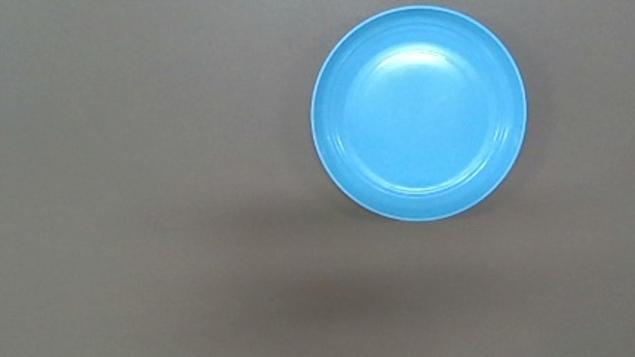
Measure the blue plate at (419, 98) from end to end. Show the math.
Real span ≈ 19.5 cm
Edges: (419, 6), (419, 219)
Apparent span = 219 - 6 = 213 px
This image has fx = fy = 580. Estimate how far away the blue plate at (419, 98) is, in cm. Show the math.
Distance from the camera = focal length · real span / apparent span = 580 · 19.5 / 213 = 53.1 cm
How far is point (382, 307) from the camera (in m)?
0.588
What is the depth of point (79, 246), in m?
0.577
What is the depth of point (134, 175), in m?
0.562
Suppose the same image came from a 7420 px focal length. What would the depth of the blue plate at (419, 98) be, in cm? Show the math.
Distance from the camera = focal length · real span / apparent span = 7420 · 19.5 / 213 = 679.3 cm
